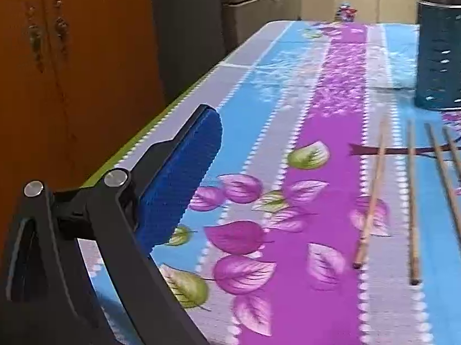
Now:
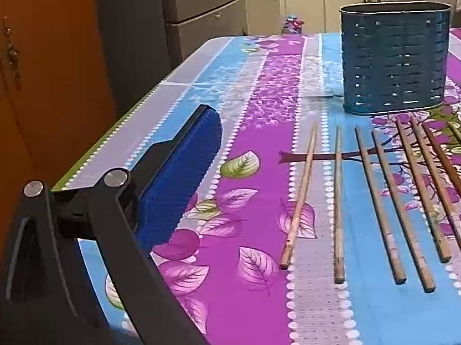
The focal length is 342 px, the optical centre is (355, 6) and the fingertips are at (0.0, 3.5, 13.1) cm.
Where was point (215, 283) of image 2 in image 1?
[281, 281]
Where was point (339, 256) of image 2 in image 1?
[415, 256]
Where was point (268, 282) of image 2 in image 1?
[340, 282]
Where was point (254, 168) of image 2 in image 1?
[323, 159]
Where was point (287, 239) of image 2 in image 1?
[361, 236]
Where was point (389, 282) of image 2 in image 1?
out of view
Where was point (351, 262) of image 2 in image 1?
[425, 263]
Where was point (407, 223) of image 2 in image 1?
out of view
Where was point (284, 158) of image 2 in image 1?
[355, 151]
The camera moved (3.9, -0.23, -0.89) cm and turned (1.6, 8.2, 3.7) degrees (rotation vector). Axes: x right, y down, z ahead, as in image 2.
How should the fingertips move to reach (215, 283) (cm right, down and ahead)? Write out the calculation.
Match in image 1: (281, 281)
Lens distortion: too large to triangulate
Estimated depth ≈ 16.8 cm
Right of the camera ≈ -10.1 cm
Down from the camera ≈ 19.9 cm
Offset = (right, down, depth) - fingertips = (-10.1, 19.9, 16.8) - (0.0, 3.5, 13.1) = (-10.1, 16.4, 3.7) cm
Would closing now pinch that exact spot? no
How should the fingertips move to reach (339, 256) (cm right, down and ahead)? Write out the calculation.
Match in image 1: (415, 256)
Lens distortion: too large to triangulate
Estimated depth ≈ 20.3 cm
Right of the camera ≈ -1.2 cm
Down from the camera ≈ 18.5 cm
Offset = (right, down, depth) - fingertips = (-1.2, 18.5, 20.3) - (0.0, 3.5, 13.1) = (-1.2, 15.0, 7.2) cm
Would closing now pinch that exact spot? no
